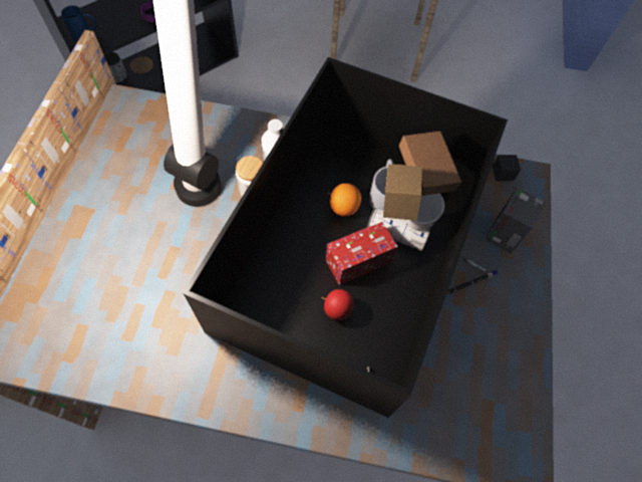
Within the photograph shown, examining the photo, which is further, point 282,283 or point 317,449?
point 282,283

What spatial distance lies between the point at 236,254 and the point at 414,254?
1.297 ft

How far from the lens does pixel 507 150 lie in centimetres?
221.2

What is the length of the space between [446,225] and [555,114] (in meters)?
1.472

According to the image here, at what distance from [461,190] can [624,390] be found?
108.3 cm

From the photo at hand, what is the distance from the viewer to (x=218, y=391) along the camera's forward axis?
0.990 meters

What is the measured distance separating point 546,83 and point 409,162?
5.613 feet

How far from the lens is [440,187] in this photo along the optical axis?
1.020 meters

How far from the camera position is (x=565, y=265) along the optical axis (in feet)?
6.449

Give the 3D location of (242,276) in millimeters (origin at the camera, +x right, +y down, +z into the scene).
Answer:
(-169, 76, 1099)

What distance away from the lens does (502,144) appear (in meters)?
2.226

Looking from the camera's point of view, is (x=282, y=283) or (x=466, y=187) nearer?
(x=282, y=283)

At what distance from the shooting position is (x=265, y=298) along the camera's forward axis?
107.7cm

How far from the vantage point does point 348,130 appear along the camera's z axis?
126.8 centimetres

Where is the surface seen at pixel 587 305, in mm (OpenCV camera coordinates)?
(982, 239, 1893)

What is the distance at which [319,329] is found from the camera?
1.051 metres

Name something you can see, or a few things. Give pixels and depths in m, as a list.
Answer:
- can (401,230): 1.109 m
- box (360,252): 1.049 m
- block (506,168): 1.204 m

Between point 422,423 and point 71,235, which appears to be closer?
point 422,423
